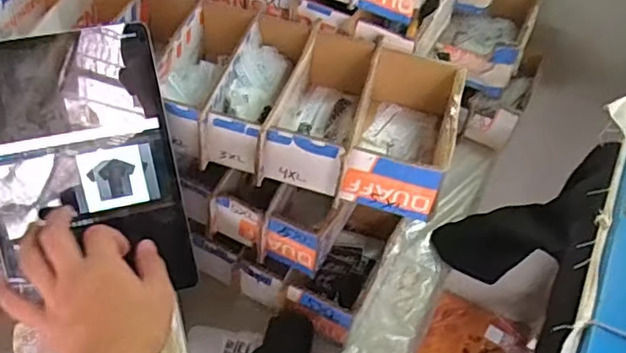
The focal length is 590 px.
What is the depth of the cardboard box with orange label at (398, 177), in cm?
58.4
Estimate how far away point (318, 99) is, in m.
0.56
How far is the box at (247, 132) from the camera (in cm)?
60.7
